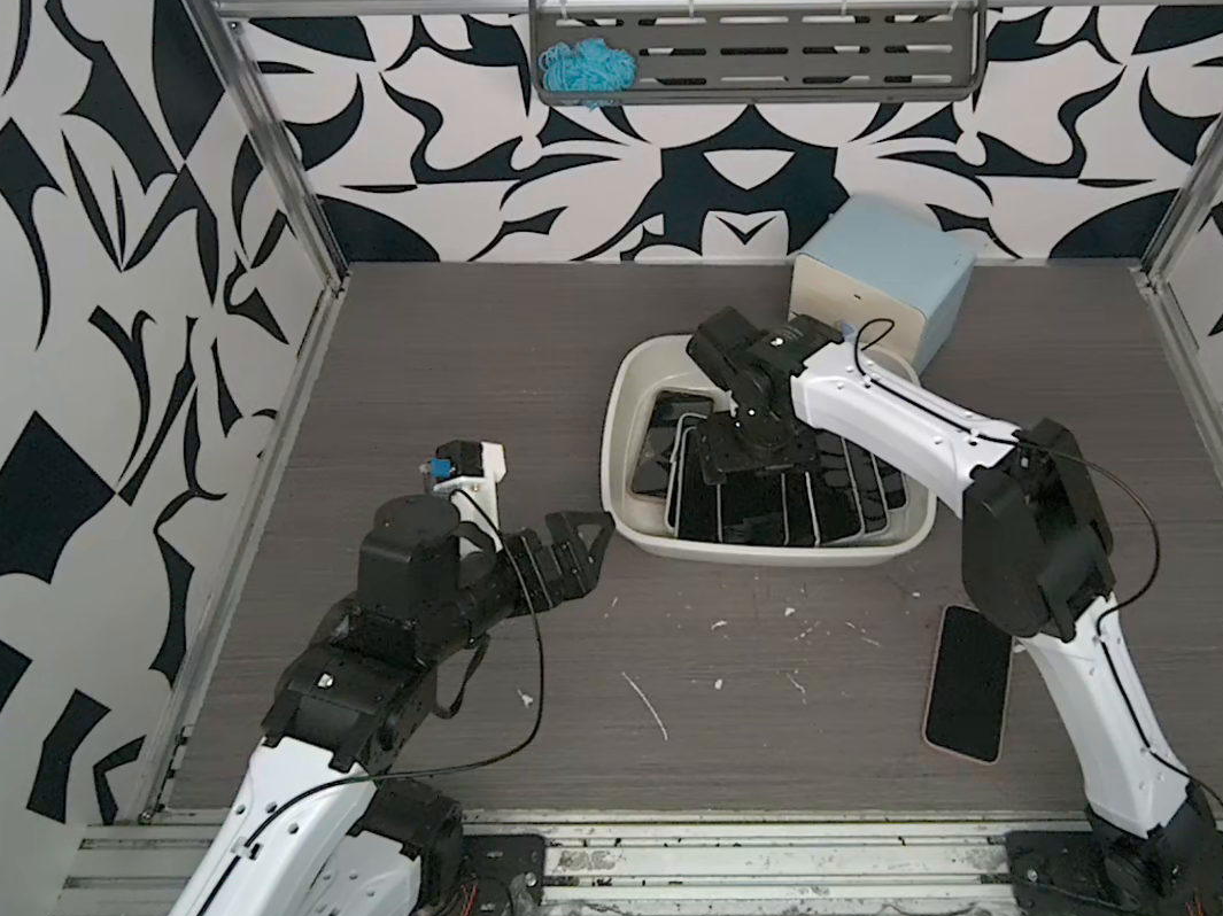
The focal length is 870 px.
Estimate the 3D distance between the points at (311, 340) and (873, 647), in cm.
84.9
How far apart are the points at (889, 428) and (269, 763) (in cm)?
45.0
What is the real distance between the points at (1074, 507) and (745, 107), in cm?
66.7
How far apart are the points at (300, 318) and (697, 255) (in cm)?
56.8
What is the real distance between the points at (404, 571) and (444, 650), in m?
0.093
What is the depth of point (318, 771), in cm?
50.5
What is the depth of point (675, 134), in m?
1.109
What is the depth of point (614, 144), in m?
1.116
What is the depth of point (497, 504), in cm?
68.6
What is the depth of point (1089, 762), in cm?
65.6
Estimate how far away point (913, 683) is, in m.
0.865
